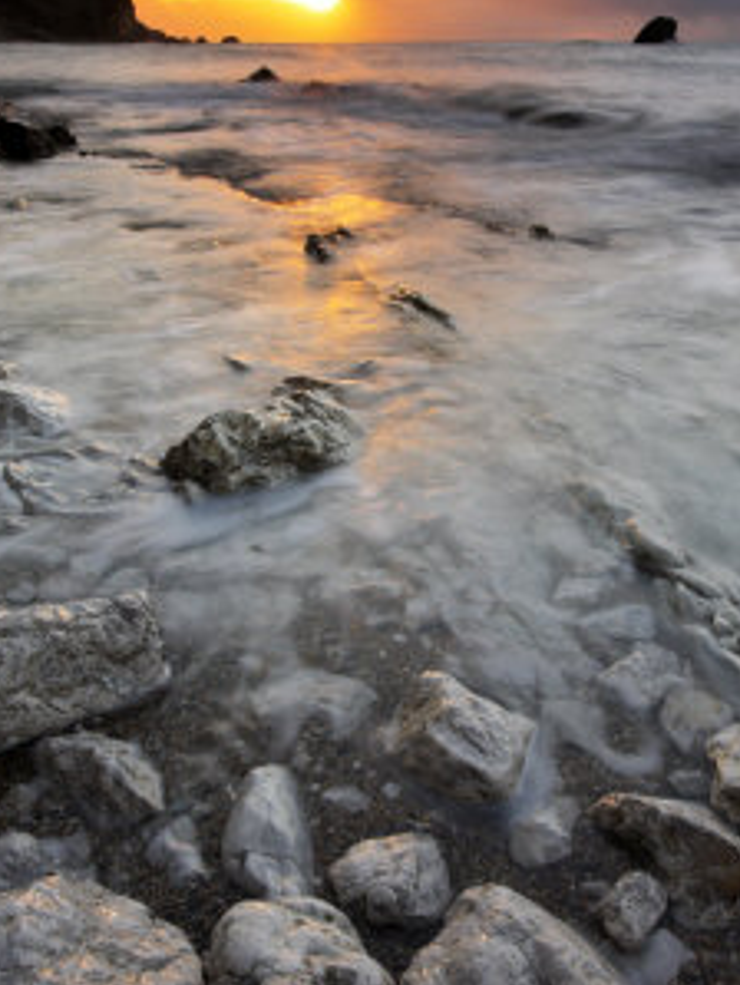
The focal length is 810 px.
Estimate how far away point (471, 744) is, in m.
1.828
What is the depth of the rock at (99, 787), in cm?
171.6
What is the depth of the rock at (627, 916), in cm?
153.7
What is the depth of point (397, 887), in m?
1.561
